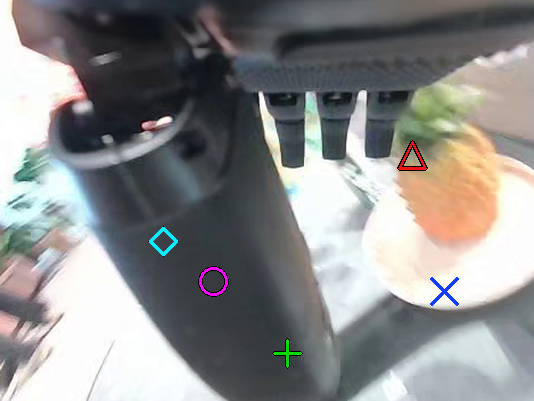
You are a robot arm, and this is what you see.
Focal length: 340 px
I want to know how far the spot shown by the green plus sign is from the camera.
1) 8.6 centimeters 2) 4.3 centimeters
1
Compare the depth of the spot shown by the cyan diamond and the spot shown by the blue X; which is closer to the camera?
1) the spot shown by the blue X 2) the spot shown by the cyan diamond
2
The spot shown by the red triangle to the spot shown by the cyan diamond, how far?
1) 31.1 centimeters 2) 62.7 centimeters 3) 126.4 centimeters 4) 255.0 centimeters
1
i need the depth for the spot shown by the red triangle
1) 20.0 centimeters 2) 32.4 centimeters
2
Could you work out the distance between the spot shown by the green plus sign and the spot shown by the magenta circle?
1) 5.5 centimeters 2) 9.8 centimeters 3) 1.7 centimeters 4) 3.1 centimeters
4
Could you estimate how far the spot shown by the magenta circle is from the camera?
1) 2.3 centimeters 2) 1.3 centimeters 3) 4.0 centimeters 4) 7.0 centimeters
4
